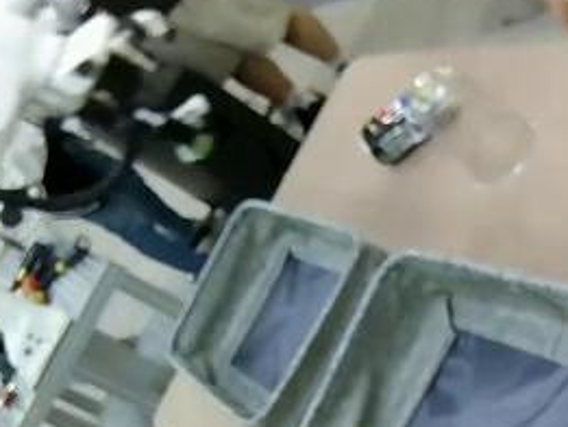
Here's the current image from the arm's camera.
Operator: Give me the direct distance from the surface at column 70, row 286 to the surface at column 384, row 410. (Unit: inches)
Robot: 64.2
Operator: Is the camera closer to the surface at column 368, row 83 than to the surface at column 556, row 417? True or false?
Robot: false
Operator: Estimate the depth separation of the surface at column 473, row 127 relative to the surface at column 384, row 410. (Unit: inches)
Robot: 6.0
